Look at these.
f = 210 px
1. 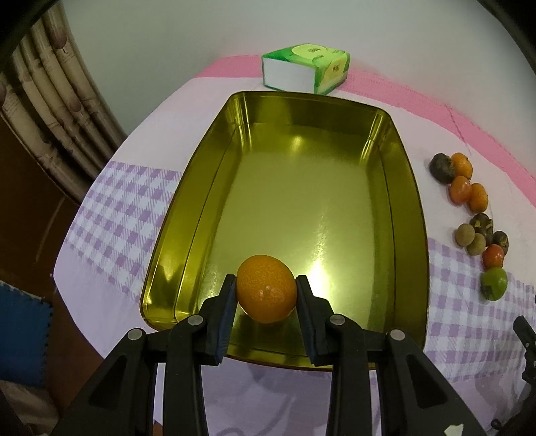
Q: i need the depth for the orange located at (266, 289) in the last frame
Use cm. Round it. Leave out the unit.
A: 10
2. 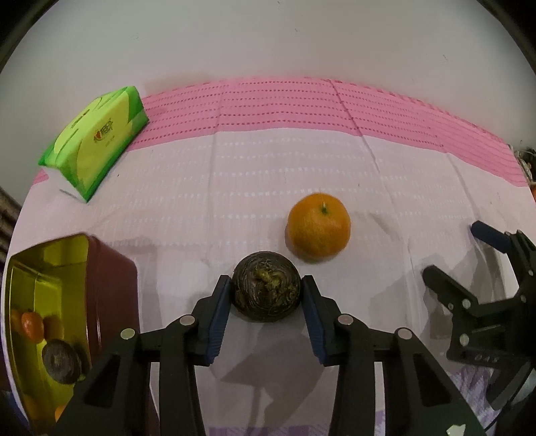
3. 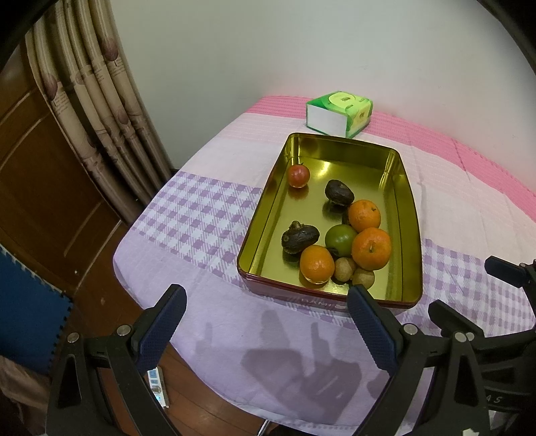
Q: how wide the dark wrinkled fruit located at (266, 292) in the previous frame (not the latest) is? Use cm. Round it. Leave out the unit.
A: 4
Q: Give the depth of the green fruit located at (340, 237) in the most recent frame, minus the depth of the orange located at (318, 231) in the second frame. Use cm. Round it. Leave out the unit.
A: 9
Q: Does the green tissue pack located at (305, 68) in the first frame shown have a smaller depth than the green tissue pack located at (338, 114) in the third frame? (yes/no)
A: yes
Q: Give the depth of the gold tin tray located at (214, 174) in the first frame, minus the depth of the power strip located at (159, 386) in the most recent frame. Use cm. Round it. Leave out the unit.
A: -33
